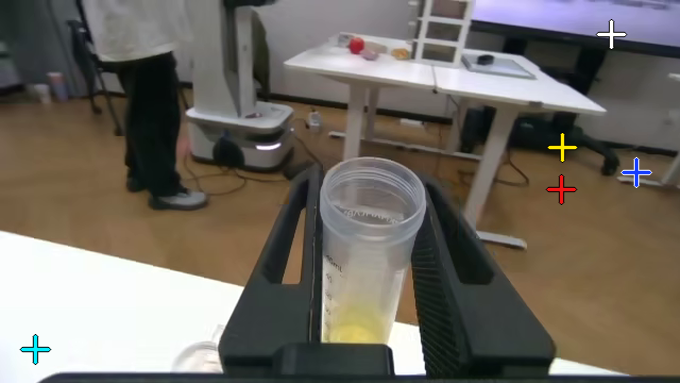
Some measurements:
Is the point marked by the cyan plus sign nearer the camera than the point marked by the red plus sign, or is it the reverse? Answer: The point marked by the cyan plus sign
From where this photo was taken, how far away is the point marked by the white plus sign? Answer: About 2.19 m
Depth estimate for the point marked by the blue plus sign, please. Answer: About 2.52 m
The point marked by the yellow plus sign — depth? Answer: About 2.63 m
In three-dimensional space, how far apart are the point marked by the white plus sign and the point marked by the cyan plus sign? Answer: About 3.01 m
